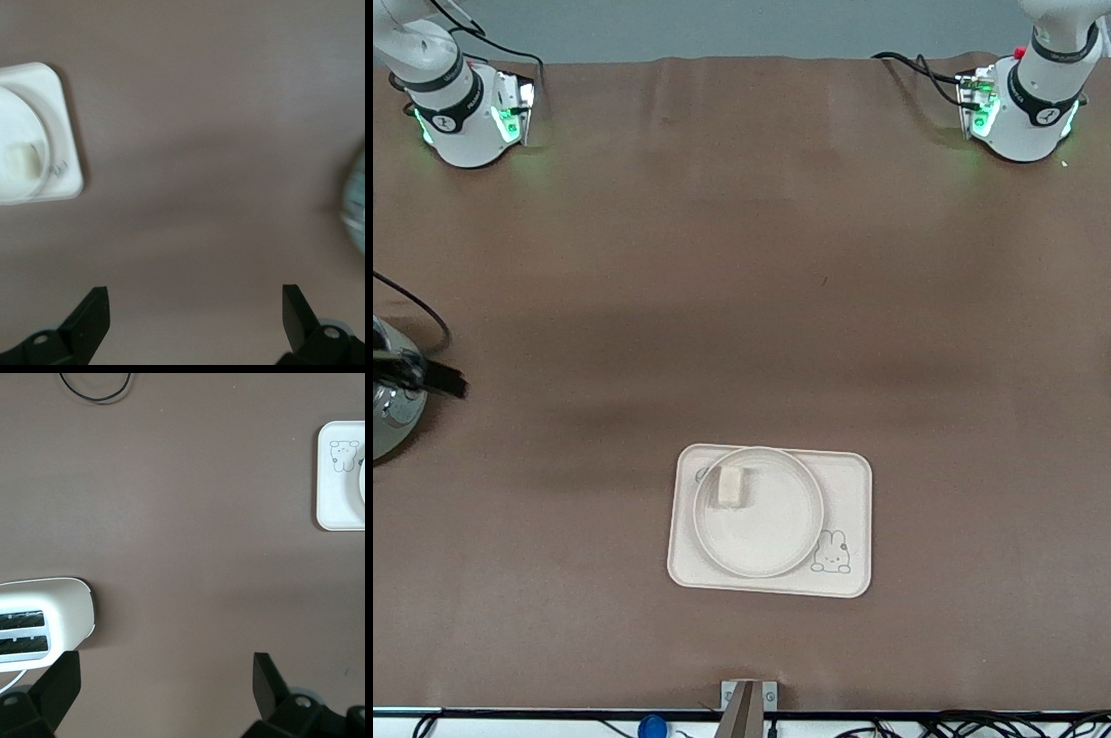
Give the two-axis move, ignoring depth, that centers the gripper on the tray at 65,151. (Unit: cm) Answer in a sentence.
23.8 cm left and 7.5 cm up should do it.
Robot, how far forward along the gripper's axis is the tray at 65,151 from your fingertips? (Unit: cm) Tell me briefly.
34.2 cm in the pointing direction.
